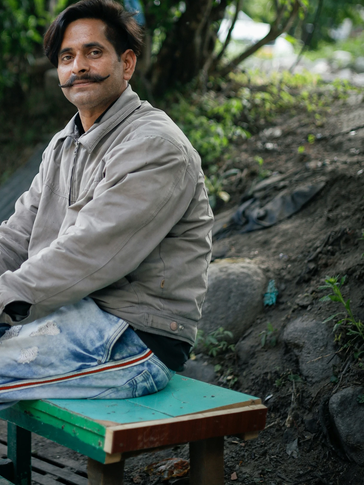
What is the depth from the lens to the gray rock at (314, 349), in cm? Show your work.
Edge pixels: (296, 318), (329, 377)
Real span parallel to the image plane ≈ 32.7 cm
Span in the image = √((329 − 296)² + (377 − 318)²) = 68 px
Focal length ≈ 600 px
Depth = focal length × real span ÷ span in the image = 600 × 32.7 ÷ 68 = 288.5 cm
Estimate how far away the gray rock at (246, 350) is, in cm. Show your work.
Edge pixels: (258, 333), (237, 360)
Real span parallel to the image plane ≈ 18.4 cm
Span in the image = √((258 − 237)² + (360 − 333)²) = 34 px
Depth = focal length × real span ÷ span in the image = 600 × 18.4 ÷ 34 = 324.7 cm
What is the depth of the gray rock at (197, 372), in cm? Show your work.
Edge pixels: (184, 365), (215, 374)
Real span parallel to the image plane ≈ 18.4 cm
Span in the image = √((215 − 184)² + (374 − 365)²) = 32 px
Depth = focal length × real span ÷ span in the image = 600 × 18.4 ÷ 32 = 345.0 cm
